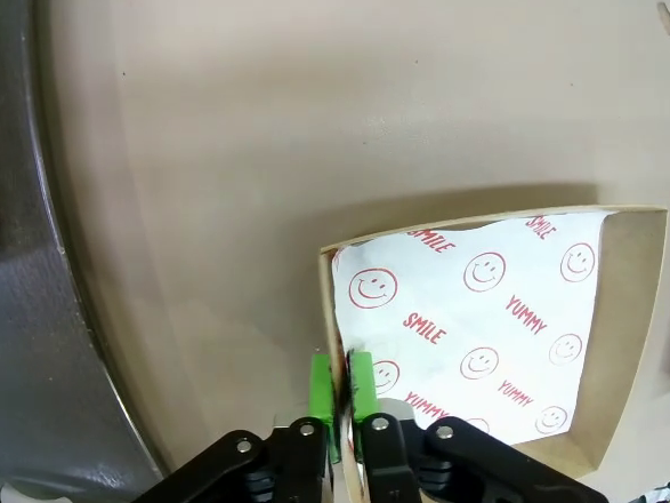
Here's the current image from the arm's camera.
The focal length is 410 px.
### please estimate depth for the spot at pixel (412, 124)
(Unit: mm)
Around 137 mm

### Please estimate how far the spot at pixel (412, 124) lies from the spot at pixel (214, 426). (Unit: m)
Around 0.157 m

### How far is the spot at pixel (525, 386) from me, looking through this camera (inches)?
Around 6.8 in

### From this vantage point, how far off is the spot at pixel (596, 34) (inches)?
Around 4.9 in

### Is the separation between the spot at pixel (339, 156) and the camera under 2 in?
No

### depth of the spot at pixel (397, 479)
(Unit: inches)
Around 3.1 in

